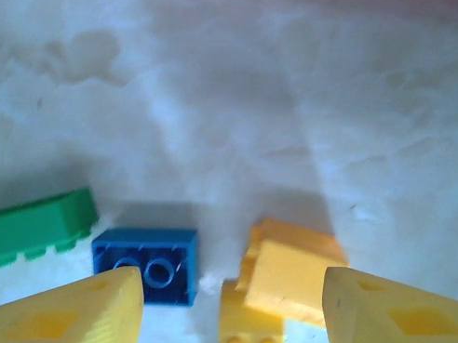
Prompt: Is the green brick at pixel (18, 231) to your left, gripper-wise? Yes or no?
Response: yes

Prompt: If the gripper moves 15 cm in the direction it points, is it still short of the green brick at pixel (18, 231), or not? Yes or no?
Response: no

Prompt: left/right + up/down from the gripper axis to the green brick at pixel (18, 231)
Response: left 9.7 cm / down 3.5 cm

